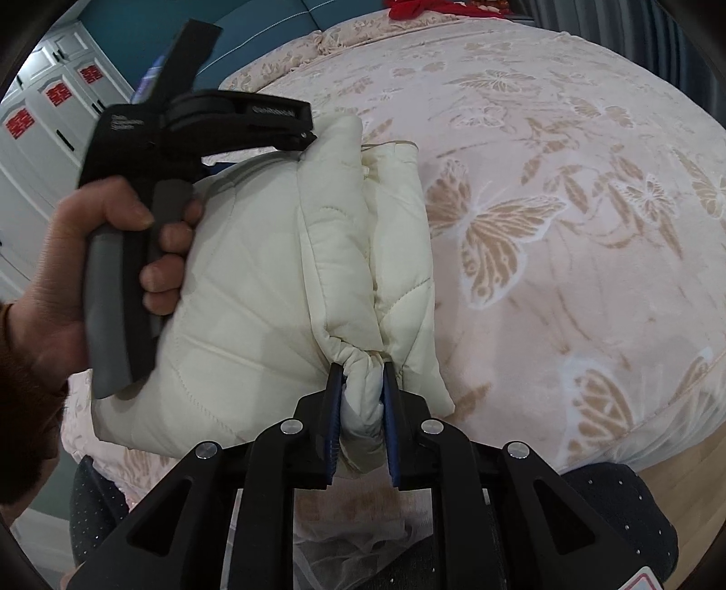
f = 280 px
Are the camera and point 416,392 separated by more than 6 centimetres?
yes
